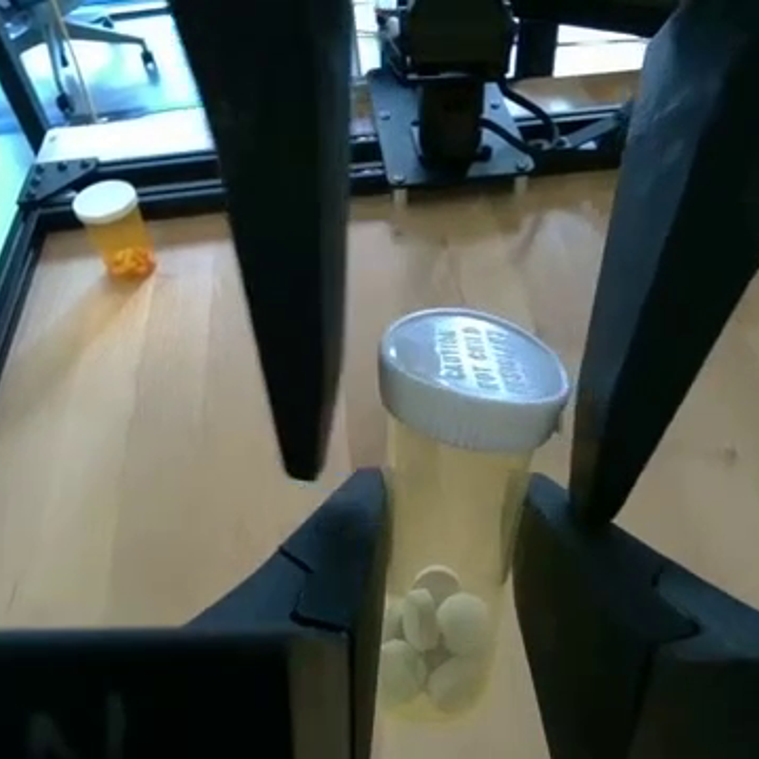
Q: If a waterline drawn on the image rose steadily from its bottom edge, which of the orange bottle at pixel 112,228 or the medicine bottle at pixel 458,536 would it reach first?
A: The medicine bottle
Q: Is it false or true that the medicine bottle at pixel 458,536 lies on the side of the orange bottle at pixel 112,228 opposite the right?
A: False
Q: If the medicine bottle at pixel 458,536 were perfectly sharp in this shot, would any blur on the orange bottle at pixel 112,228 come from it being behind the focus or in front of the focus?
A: Behind the focus
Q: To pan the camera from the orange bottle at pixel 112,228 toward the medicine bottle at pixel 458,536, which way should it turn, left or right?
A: Right
